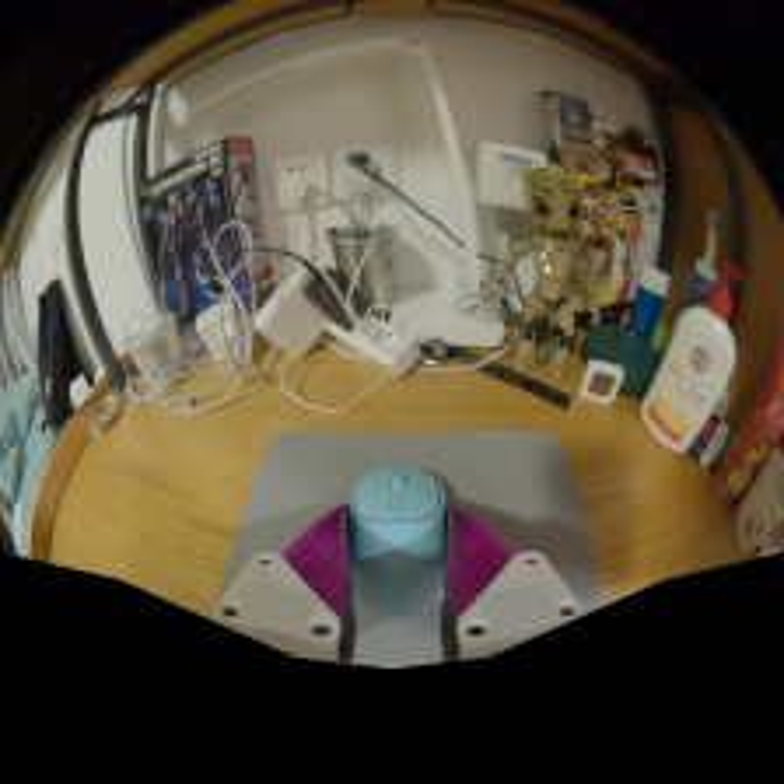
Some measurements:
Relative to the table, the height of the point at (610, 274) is 9.8 cm.
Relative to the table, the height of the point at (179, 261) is 14.1 cm.
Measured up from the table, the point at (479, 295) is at 5.0 cm.
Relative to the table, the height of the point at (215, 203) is 21.0 cm.
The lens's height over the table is 20.3 cm.
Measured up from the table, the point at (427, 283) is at 3.3 cm.
